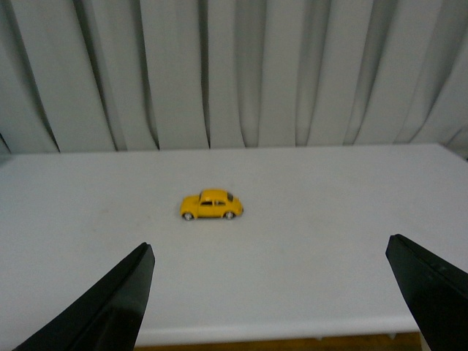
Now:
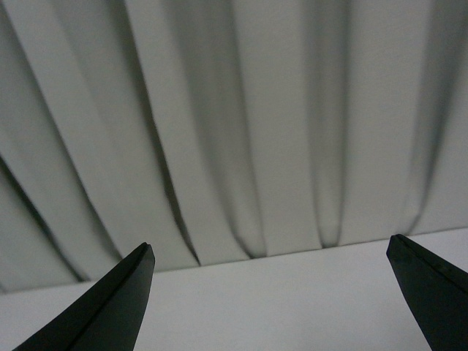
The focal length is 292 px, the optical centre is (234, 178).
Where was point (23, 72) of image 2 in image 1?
out of view
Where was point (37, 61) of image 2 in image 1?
out of view
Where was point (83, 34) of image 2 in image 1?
out of view
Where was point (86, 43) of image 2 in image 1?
out of view
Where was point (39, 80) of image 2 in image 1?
out of view
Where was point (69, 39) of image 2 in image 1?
out of view
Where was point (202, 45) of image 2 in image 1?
out of view
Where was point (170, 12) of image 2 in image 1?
out of view
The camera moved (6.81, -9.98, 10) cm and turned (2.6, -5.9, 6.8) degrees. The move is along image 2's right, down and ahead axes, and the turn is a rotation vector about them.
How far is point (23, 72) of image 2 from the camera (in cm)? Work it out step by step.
In image 1: out of view, so can't triangulate
Estimated depth ~ 33.7 cm
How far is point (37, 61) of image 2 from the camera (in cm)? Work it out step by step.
In image 1: out of view, so can't triangulate
Estimated depth ~ 31.1 cm
